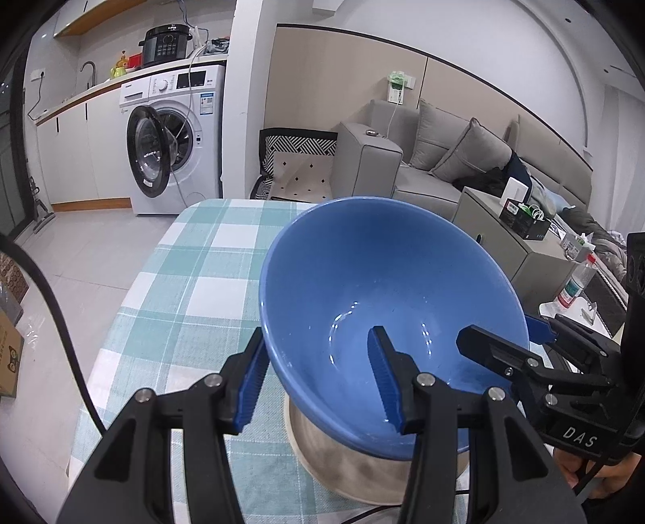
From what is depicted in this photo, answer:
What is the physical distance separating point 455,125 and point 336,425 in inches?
67.49

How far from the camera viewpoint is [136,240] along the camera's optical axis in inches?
42.39

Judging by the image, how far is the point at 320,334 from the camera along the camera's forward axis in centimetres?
15.8

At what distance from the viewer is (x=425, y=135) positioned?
1281 millimetres

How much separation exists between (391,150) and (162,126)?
97.3 centimetres

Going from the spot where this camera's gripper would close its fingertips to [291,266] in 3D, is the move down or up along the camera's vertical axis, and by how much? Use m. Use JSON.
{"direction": "up", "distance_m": 0.035}

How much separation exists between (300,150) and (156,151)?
99.0cm

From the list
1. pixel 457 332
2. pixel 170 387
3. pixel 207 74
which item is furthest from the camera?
pixel 207 74

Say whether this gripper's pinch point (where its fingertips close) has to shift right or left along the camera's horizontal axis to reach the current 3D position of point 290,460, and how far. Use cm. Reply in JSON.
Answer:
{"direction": "left", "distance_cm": 2.7}

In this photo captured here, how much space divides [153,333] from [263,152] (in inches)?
61.10

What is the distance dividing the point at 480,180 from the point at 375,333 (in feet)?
4.820

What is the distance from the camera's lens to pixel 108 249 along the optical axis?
984mm

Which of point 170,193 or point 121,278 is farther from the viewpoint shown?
point 170,193

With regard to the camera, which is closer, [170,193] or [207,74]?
[207,74]

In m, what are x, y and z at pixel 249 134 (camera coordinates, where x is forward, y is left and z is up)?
(1.142, 0.378, 0.707)

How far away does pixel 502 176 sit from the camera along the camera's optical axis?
1.125 meters

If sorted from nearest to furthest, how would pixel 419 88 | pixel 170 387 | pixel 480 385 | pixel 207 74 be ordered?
pixel 480 385 → pixel 170 387 → pixel 207 74 → pixel 419 88

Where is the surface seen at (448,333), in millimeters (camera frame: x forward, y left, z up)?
(167, -99, -51)

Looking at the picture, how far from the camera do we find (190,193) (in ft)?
3.882

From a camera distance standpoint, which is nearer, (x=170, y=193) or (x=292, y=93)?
(x=170, y=193)

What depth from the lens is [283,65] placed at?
121.2cm

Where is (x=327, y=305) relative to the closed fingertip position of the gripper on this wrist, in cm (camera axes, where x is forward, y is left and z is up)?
(3.8, -0.5, 0.9)

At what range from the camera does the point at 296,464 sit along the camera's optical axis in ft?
0.564

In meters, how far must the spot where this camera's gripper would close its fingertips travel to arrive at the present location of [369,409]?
0.062

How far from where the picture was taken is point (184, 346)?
0.810ft

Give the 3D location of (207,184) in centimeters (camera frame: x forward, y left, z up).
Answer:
(117.3, 60.3, 44.7)

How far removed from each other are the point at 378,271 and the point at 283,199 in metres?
1.450
